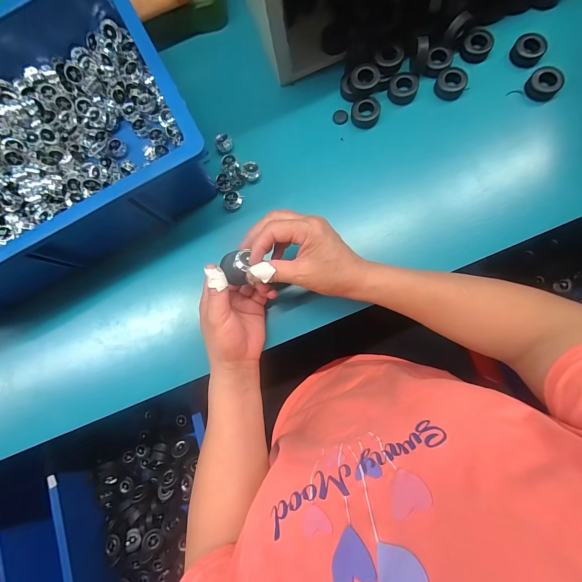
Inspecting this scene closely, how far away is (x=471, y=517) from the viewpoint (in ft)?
0.537

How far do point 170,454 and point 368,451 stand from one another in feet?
1.654

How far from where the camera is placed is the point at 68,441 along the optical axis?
0.558 metres

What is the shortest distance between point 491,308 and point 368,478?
0.191 meters

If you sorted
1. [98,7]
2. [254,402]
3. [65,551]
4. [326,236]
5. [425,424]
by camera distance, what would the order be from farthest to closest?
[65,551] > [98,7] > [254,402] > [326,236] > [425,424]

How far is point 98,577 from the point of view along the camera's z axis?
550 millimetres

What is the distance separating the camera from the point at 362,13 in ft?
1.370

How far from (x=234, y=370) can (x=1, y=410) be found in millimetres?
1283

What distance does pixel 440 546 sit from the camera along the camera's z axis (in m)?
0.159

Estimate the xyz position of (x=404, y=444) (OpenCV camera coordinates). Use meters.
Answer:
(0.089, 0.121, 0.227)

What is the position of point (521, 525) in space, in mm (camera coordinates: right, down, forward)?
(122, 124, 152)

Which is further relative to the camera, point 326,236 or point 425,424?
point 326,236

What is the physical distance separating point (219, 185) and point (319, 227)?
0.644 ft

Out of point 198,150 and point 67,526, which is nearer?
point 198,150

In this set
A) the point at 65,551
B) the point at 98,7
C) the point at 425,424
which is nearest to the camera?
the point at 425,424

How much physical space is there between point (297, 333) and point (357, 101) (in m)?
0.330

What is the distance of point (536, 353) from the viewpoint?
0.269m

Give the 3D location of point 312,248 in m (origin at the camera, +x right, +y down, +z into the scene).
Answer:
(0.021, -0.041, 0.281)

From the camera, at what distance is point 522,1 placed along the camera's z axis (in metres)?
0.426

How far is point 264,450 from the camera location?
339 millimetres

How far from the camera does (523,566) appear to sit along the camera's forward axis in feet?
0.454

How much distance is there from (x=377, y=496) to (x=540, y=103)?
54.1 cm

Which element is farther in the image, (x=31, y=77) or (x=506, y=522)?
(x=31, y=77)
